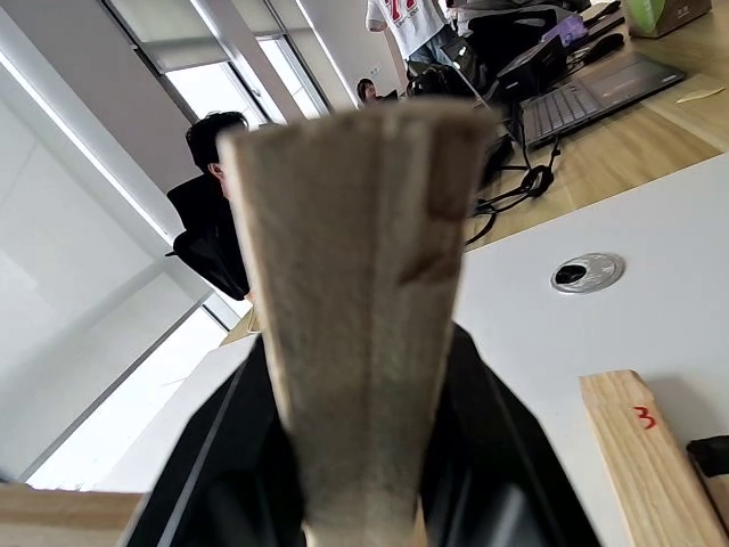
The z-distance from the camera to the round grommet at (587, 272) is 0.327m.
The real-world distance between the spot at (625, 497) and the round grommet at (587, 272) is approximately 0.217m.
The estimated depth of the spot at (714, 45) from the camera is 0.586m.
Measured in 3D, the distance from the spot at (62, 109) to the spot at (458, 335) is 2.050m.
